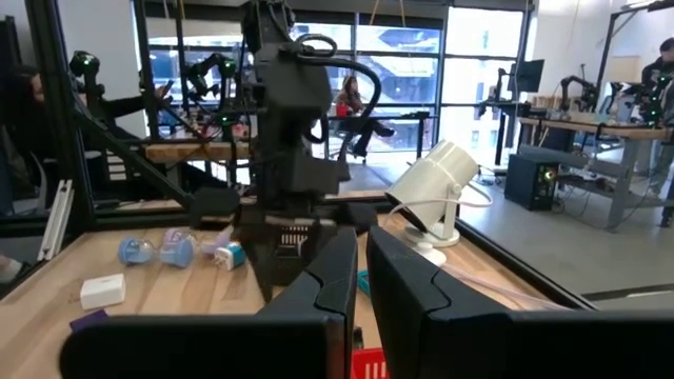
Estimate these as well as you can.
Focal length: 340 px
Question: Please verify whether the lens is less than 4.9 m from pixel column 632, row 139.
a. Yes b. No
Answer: a

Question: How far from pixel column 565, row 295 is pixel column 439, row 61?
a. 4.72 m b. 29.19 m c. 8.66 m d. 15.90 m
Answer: a

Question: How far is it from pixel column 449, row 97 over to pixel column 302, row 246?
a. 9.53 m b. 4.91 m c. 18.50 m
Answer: b

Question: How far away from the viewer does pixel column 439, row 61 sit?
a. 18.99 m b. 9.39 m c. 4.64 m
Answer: c

